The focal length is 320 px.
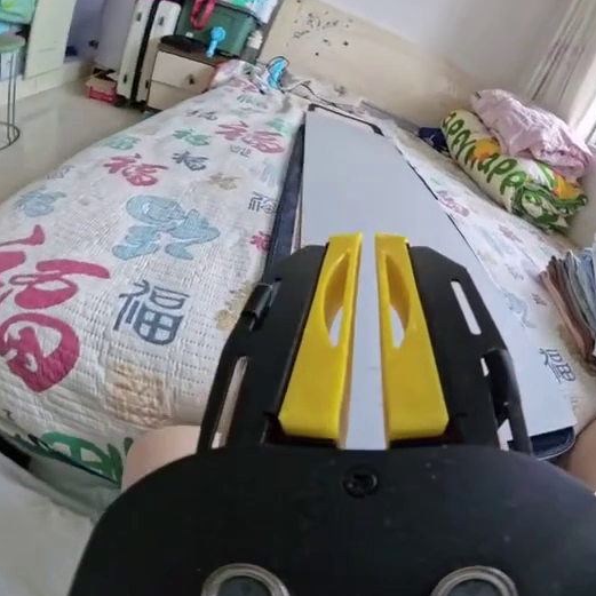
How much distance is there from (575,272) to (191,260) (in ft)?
5.14

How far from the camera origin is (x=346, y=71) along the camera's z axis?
9.777ft

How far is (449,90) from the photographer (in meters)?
2.98

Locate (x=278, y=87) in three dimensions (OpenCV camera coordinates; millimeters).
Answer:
(-259, -1905, 2561)

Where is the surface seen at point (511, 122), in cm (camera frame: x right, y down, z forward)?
(177.8, -143.5, 200.7)

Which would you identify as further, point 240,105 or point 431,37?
point 431,37

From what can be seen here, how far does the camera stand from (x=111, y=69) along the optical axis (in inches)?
123.96

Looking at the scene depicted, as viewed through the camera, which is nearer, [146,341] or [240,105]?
[146,341]

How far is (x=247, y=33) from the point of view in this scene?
2.65m

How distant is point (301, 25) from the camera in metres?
2.72

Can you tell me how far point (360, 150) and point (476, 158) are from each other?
54.18 inches

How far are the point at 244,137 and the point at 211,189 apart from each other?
594mm

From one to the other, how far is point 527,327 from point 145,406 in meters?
1.12

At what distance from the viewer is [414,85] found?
2.99m

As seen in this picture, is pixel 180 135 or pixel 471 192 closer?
pixel 180 135

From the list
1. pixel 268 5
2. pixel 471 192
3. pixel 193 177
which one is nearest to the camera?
pixel 193 177

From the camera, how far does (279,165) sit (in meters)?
1.30

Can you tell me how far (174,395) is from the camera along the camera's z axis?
1.749 ft

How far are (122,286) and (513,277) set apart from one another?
141.0cm

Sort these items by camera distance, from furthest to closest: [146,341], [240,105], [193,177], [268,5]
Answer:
1. [268,5]
2. [240,105]
3. [193,177]
4. [146,341]

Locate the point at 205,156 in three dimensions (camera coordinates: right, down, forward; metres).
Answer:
(-0.373, -0.518, 1.135)

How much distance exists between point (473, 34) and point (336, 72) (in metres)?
1.75

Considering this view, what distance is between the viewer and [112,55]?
119.63 inches
